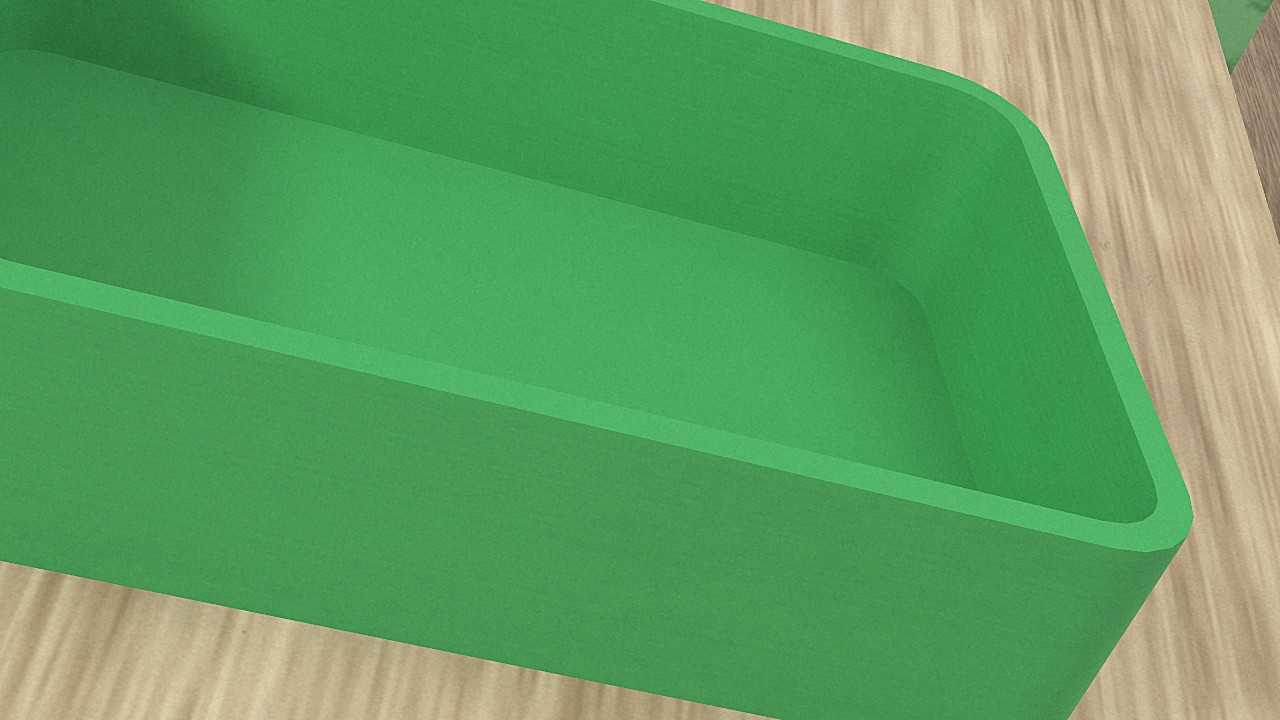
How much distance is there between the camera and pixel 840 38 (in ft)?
1.739

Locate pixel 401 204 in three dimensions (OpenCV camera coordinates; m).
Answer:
(-0.041, -0.027, 0.407)

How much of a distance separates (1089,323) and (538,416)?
112 mm

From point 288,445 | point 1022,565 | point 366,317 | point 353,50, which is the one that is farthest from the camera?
point 353,50

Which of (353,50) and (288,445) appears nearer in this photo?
(288,445)

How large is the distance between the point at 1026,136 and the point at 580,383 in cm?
9.7

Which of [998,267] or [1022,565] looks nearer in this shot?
[1022,565]

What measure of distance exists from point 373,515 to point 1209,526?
0.178 metres

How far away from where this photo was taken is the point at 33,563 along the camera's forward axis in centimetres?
31.2

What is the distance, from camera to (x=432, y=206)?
41.0 cm

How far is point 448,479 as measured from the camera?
30.9 centimetres

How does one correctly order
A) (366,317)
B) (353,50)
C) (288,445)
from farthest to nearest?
(353,50)
(366,317)
(288,445)

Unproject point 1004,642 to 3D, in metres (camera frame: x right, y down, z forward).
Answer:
(0.052, 0.040, 0.336)

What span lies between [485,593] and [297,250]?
8.8 cm

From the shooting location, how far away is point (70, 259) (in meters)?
0.363

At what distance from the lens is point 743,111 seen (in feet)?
1.392

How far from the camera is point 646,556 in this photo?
1.050 feet

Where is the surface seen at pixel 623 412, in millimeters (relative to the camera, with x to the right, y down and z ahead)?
(-2, 7, 310)

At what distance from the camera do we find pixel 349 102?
0.417m

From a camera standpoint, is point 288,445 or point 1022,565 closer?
point 288,445

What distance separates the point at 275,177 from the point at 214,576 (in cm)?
10.3

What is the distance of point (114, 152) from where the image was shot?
1.277ft
